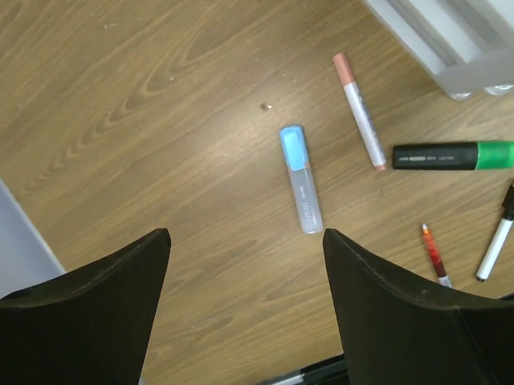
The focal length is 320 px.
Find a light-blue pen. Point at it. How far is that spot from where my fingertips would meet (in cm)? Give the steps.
Where the fingertips would meet: at (245, 236), depth ≈ 14.9 cm
Light-blue pen: at (291, 135), depth ≈ 32.1 cm
Ahead = object depth − fingertip depth = 32.1 − 14.9 = 17.2 cm
Right of the fingertips ≈ 4.0 cm
Down from the fingertips ≈ -8.0 cm
Straight-line distance = √(ahead² + right² + down²) = √(17.2² + 4.0² + (-8.0)²) = 19.4 cm
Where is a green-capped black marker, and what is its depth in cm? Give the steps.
Location: (461, 156)
Opposite edges: (453, 143), (453, 169)
Apparent span = 169 − 143 = 26 px
Real span ≈ 2.5 cm
Depth = focal length × real span ÷ apparent span = 320 × 2.5 ÷ 26 = 30.8 cm
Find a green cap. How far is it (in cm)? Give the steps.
Location: (495, 154)
Opposite edges: (494, 141), (494, 168)
Apparent span = 168 − 141 = 27 px
Real span ≈ 2.5 cm
Depth = focal length × real span ÷ apparent span = 320 × 2.5 ÷ 27 = 29.6 cm
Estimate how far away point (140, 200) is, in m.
0.39
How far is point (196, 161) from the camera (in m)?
0.36
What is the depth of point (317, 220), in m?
0.34
